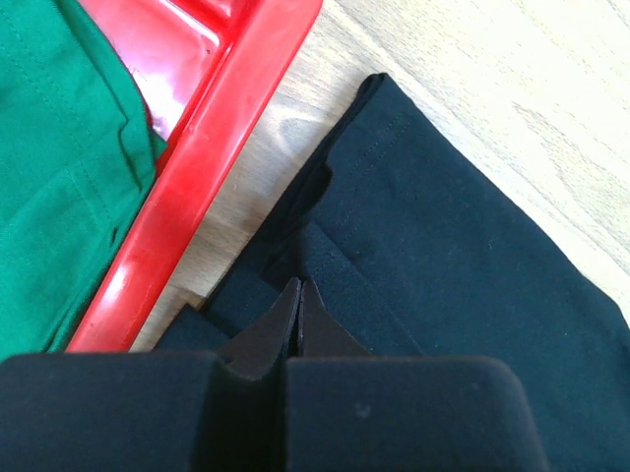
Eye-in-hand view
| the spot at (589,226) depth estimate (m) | 0.24 |
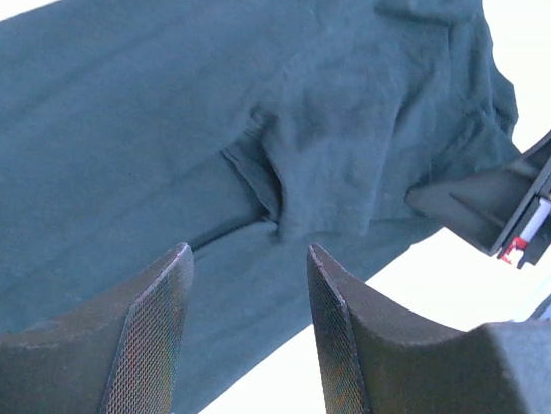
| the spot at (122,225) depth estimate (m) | 0.23 |
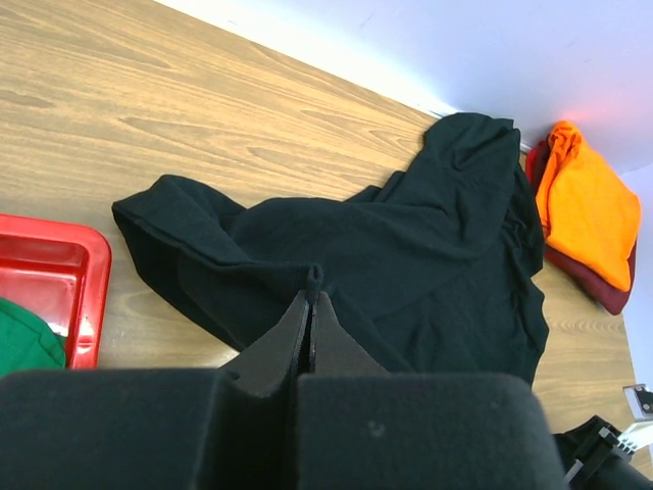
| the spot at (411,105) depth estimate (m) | 0.58 |
